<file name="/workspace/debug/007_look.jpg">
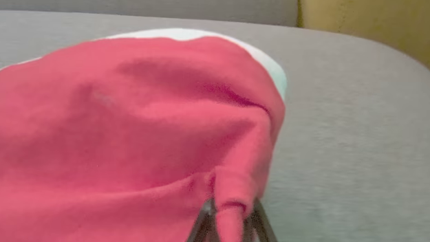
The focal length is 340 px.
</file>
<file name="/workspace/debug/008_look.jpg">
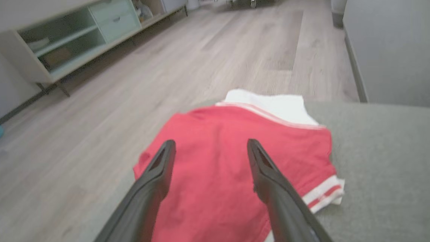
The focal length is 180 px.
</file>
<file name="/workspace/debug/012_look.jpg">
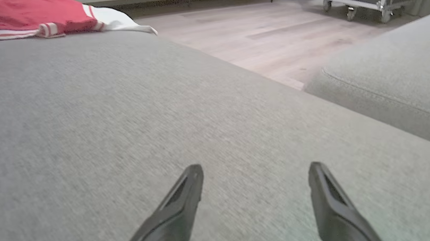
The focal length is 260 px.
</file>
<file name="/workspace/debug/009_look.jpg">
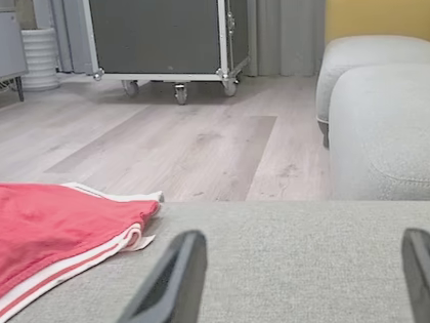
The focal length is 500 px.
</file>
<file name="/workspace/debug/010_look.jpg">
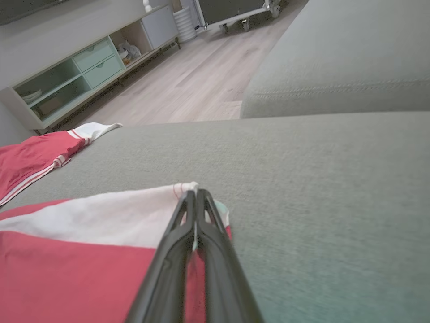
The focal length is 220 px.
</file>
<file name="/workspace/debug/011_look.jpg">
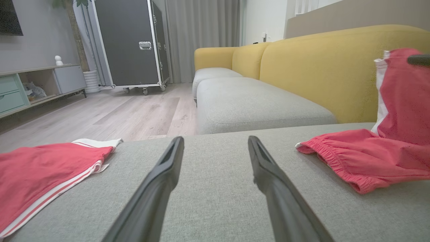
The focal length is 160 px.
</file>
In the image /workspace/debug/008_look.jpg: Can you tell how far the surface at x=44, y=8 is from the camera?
1388 mm.
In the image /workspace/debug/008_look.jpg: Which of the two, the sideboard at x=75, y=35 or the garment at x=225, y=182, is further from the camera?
The sideboard.
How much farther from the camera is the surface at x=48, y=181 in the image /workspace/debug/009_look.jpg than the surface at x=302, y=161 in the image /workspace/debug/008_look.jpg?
1581 mm.
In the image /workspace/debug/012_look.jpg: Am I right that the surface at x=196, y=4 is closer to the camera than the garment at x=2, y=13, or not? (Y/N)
N.
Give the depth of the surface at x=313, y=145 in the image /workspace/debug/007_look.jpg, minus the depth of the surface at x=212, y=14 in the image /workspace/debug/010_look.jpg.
-2203 mm.
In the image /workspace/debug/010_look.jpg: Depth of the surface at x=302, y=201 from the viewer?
175 mm.
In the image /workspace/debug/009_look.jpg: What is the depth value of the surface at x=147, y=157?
1938 mm.
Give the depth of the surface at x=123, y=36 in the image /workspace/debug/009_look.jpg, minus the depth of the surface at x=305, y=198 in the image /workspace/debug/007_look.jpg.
2618 mm.
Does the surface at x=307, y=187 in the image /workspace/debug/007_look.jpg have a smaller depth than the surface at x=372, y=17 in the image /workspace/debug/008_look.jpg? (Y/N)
Y.
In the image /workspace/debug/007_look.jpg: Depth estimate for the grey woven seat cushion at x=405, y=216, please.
177 mm.
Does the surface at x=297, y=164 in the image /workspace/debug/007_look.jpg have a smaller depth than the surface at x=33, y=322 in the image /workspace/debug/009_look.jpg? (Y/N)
Y.
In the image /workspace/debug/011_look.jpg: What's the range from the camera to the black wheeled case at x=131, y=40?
2214 mm.
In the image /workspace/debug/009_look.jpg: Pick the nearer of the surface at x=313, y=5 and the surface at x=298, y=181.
The surface at x=298, y=181.
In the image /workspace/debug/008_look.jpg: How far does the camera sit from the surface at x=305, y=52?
1184 mm.
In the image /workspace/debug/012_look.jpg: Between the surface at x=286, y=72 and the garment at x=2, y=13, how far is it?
1095 mm.
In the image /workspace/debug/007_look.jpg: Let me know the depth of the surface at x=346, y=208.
178 mm.
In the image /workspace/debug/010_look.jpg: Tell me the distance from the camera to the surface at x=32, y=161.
395 mm.
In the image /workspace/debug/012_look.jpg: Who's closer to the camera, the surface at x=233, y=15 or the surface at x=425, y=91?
The surface at x=425, y=91.
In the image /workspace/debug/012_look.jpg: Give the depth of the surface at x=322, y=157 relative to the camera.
160 mm.
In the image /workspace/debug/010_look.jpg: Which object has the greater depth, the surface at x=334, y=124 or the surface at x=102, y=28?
The surface at x=102, y=28.
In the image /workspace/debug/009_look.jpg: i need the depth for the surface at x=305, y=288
323 mm.
